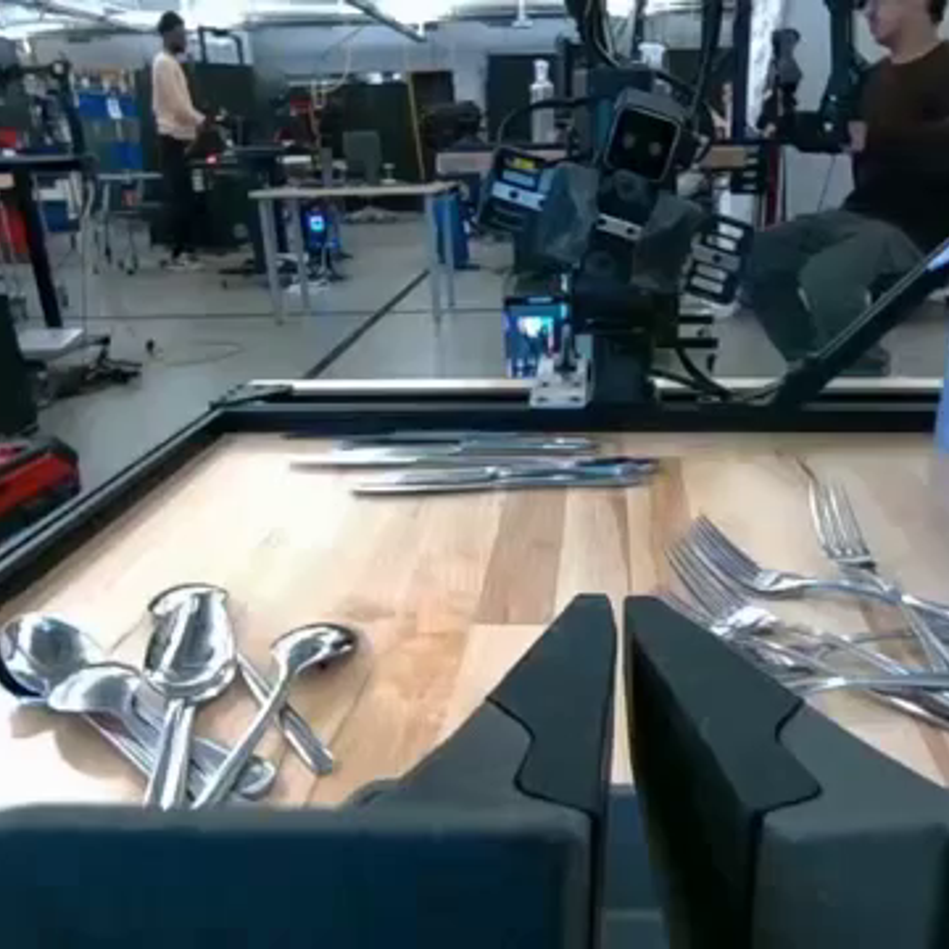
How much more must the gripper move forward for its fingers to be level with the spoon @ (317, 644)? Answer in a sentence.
Measured along the approach axis, the fingertips are short of the spoon @ (317, 644) by 28.2 centimeters.
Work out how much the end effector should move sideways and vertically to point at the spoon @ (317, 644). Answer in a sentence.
Depth aside, aligning with the spoon @ (317, 644) needs a move of 12.9 centimeters left and 17.0 centimeters down.
